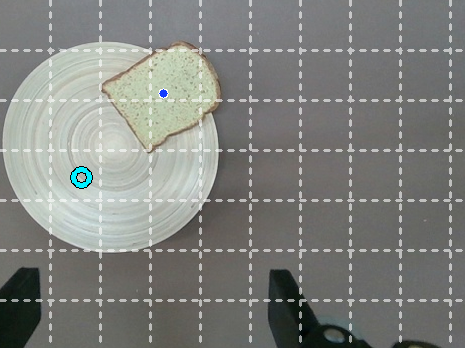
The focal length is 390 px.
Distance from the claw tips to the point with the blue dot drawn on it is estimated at 14.4 inches.
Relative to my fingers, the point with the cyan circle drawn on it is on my left.
